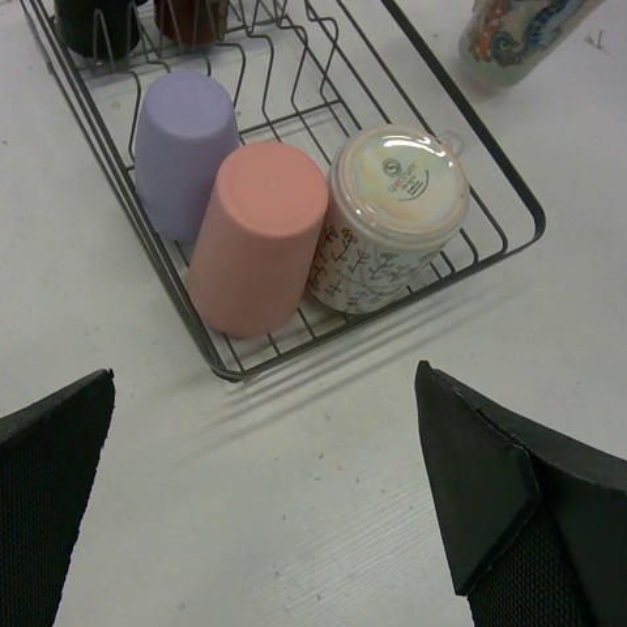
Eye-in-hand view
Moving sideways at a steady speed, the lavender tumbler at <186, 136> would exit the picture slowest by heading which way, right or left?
right
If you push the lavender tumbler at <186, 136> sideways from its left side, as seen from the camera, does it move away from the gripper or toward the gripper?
toward the gripper
